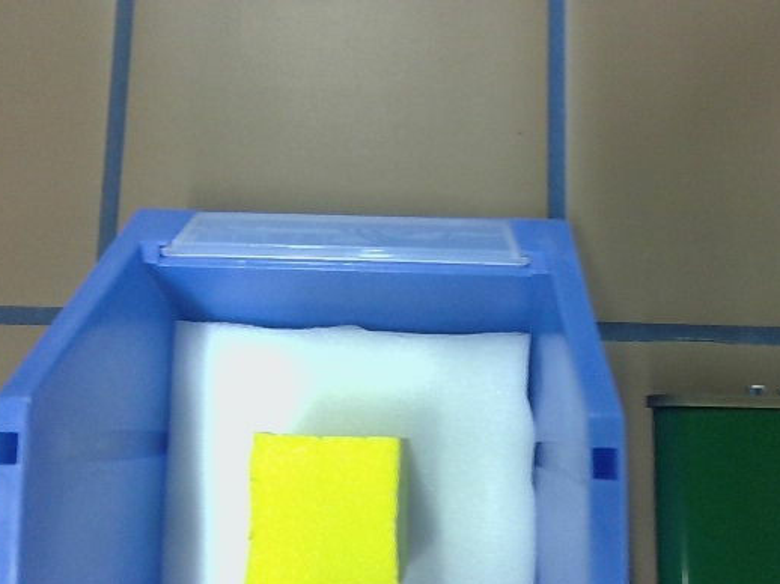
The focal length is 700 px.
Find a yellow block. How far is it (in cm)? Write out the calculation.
Position in the image: (324, 526)
Edges: (252, 515), (398, 519)
Size in the image = sqrt((398 - 252)^2 + (519 - 515)^2) = 146 px
True size ≈ 5.6 cm
Depth = focal length * true size / size in the image = 700 * 5.6 / 146 = 26.8 cm
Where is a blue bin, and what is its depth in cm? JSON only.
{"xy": [80, 417], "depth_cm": 25.9}
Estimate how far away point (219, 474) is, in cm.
32.6
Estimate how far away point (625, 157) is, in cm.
36.9
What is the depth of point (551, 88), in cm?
37.2
